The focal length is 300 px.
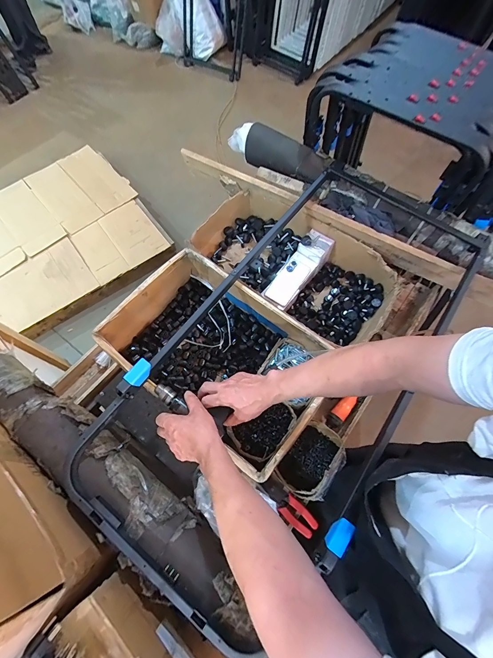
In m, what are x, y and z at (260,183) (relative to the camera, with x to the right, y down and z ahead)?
(0.044, -0.458, 0.939)

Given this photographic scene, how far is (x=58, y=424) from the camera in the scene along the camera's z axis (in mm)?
624

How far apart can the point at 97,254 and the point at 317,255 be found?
1.338 metres

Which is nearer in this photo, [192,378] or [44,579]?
[44,579]

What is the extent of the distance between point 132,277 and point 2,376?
1.126m

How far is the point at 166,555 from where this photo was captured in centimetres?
53.4

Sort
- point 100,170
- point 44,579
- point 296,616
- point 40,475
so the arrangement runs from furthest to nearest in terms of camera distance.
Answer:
point 100,170 > point 40,475 > point 44,579 > point 296,616

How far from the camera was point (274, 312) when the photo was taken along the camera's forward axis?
0.754m

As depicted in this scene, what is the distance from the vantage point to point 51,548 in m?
0.460

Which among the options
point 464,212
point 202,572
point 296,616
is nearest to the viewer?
point 296,616

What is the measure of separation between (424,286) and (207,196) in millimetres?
1594

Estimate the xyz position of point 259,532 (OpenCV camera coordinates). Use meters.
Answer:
(0.018, 0.274, 0.402)

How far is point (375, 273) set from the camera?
89.8 centimetres

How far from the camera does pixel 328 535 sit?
1.675ft

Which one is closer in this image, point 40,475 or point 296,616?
point 296,616

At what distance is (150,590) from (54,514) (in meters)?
0.213

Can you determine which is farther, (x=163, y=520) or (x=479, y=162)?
(x=479, y=162)

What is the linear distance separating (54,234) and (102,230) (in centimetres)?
27.6

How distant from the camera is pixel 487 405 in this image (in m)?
0.326

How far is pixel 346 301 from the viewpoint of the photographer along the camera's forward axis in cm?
92.7

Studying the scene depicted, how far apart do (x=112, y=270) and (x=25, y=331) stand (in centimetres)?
53.7

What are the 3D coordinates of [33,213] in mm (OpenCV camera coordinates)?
(-1296, -706, 1820)

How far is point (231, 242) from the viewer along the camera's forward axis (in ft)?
3.408
